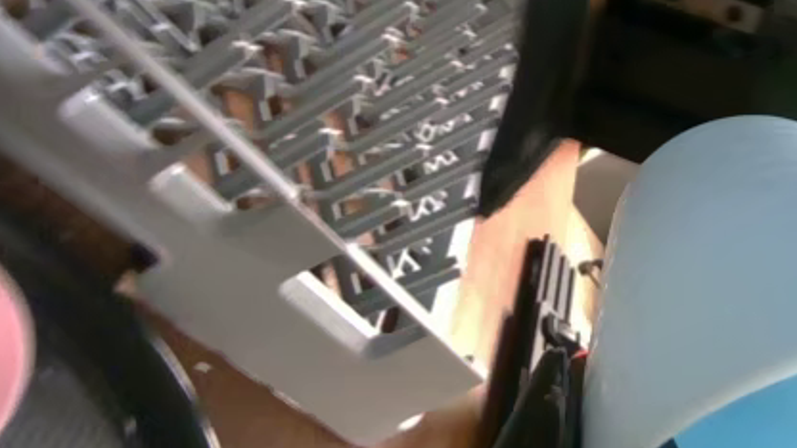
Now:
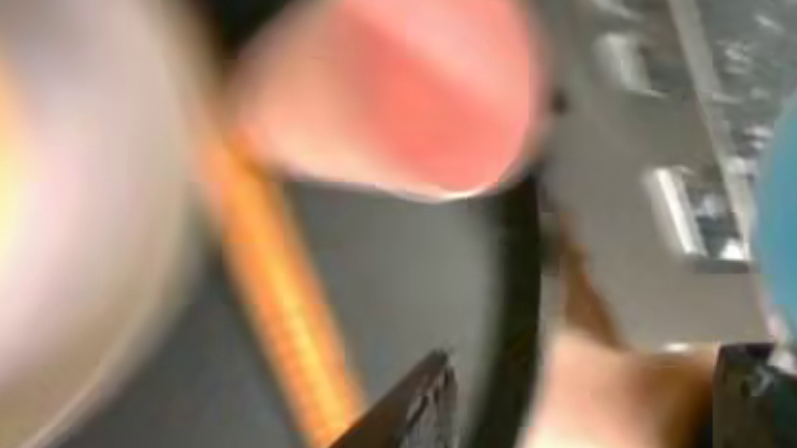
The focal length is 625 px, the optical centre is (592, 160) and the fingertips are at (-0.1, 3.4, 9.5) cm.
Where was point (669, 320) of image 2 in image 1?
[385, 406]
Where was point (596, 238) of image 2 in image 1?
[263, 369]
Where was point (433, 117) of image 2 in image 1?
out of view
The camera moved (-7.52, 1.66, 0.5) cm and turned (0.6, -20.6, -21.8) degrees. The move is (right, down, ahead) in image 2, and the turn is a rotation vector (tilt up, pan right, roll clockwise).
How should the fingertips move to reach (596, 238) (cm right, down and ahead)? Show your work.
In image 1: (263, 369)
Lens distortion: small
Without the rotation = (263, 369) rotated by (-0.6, 20.6, 21.8) degrees = (462, 268)
Disparity in x = 462 − 596 = -134 px
Pixels from centre = 462 − 592 = -130 px
Depth = (focal length × move right − pixels from centre × move ahead) / disparity = (625 × (-7.52) − (-130) × 0.5) / (-134) = (-4700 − (-65)) / (-134) = -4635 / (-134) = 34.6 cm
Right of the camera = (x − centre x) × depth / focal length = (596 − 592) × 34.6 / 625 = 0.2 cm
Down from the camera = (y − centre y) × depth / focal length = (238 − 160) × 34.6 / 625 = 4.3 cm
From the fingertips = (right, down, depth) − fingertips = (0.2, 4.3, 34.6) − (-0.1, 3.4, 9.5) = (0.3, 0.9, 25.1) cm
Would the fingertips close on that exact spot? no
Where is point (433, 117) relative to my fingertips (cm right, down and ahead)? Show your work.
In image 1: out of view, so can't triangulate
Estimated depth ≈ 19.1 cm
Right of the camera = (x − centre x) × depth / focal length = (433 − 592) × 19.1 / 625 = -4.9 cm
Down from the camera = (y − centre y) × depth / focal length = (117 − 160) × 19.1 / 625 = -1.3 cm
From the fingertips = (right, down, depth) − fingertips = (-4.9, -1.3, 19.1) − (-0.1, 3.4, 9.5) = (-4.8, -4.7, 9.6) cm
Would the fingertips close on that exact spot? no
